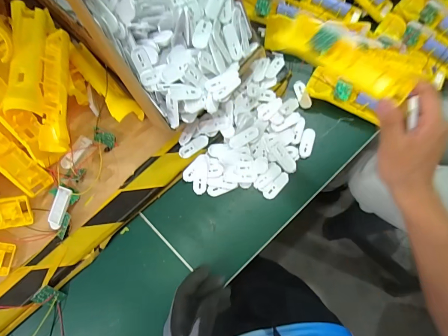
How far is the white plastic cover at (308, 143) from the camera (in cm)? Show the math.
Edges: (310, 128), (302, 159)
Physical size ≈ 5.0 cm
Size in pixels = √((310 - 302)² + (159 - 128)²) = 32 px
Focal length ≈ 290 px
Distance from the camera = focal length × physical size / size in pixels = 290 × 5.0 / 32 = 45.3 cm
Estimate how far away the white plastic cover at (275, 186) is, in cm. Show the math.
Edges: (264, 197), (288, 175)
Physical size ≈ 5.0 cm
Size in pixels = √((288 - 264)² + (197 - 175)²) = 33 px
Distance from the camera = focal length × physical size / size in pixels = 290 × 5.0 / 33 = 43.9 cm
